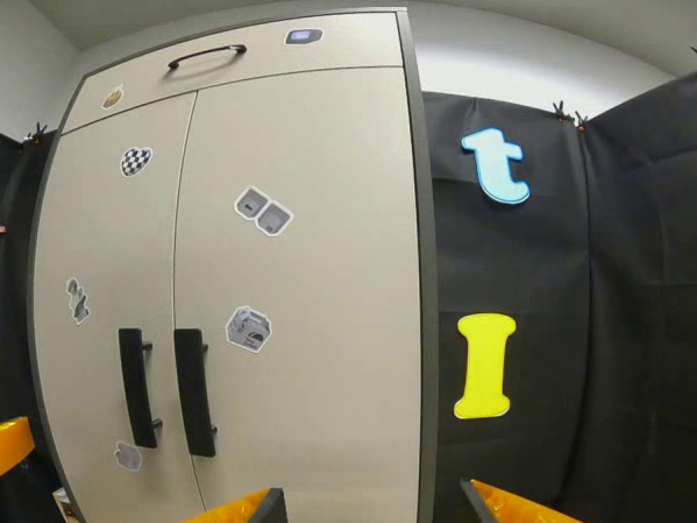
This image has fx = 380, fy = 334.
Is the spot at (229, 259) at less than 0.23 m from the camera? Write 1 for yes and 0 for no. 0
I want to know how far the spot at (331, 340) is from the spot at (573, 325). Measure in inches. 34.8 in.
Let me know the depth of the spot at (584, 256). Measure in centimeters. 95.4 cm.
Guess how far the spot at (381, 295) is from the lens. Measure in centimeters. 35.1 cm.
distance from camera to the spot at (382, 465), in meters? 0.322 m.
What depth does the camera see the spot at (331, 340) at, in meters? 0.345 m.
